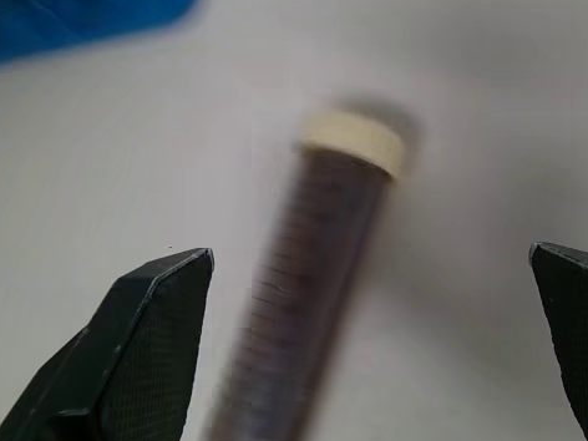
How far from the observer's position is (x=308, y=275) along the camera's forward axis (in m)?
0.147

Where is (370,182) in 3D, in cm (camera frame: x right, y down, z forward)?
(2.4, -1.2, 15.1)

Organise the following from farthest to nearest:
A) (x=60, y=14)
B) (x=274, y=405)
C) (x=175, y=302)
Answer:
1. (x=60, y=14)
2. (x=274, y=405)
3. (x=175, y=302)

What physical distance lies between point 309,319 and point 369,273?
2.4cm

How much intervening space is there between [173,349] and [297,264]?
73 millimetres

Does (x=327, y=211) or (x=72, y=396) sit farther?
(x=327, y=211)

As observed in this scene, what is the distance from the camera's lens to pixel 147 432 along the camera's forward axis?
68 mm

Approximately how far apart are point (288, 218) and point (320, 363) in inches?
1.82

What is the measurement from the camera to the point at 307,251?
148 mm

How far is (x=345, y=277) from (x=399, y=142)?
0.047 meters

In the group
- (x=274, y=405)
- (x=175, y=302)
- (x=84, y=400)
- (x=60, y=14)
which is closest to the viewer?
(x=84, y=400)

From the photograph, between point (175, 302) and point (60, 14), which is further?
point (60, 14)

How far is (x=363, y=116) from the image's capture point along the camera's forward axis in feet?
0.549

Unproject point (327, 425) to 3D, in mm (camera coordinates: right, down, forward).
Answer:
(10, 62, 145)

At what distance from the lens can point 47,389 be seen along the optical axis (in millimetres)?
61

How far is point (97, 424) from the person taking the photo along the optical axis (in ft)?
0.190

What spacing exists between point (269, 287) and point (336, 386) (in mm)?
37

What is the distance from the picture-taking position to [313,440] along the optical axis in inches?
5.74

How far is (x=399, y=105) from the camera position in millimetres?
165

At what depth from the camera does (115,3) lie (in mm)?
198

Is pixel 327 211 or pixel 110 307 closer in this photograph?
pixel 110 307

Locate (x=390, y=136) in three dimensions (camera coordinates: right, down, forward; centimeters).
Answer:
(3.1, -2.7, 15.7)

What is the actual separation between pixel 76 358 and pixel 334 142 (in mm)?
109
